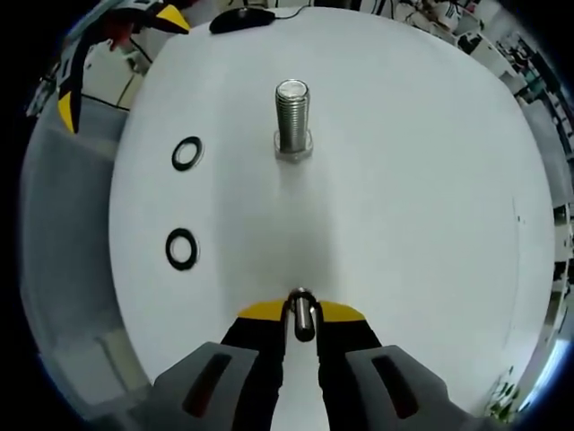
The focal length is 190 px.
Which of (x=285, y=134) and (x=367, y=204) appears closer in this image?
(x=285, y=134)

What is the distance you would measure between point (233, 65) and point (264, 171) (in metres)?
0.158

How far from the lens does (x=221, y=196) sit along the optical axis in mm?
143

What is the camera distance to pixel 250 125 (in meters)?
0.152

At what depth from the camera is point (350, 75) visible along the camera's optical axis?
0.161 metres

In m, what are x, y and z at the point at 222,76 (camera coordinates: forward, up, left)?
(0.162, 0.164, 0.081)

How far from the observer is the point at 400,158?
0.148 m

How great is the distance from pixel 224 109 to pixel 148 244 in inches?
5.85

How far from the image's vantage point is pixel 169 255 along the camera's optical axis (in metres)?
0.137

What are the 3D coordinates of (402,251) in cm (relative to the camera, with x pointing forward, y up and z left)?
(13.7, -2.6, -9.0)

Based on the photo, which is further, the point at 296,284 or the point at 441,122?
the point at 441,122

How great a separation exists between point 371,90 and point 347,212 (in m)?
0.143

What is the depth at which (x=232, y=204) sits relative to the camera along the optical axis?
0.143 m

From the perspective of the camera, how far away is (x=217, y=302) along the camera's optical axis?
133 millimetres

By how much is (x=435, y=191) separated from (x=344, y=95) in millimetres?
129

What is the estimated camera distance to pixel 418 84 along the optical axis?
0.536ft

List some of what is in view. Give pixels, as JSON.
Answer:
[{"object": "small bolt", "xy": [302, 319]}]

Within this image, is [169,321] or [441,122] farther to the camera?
[441,122]
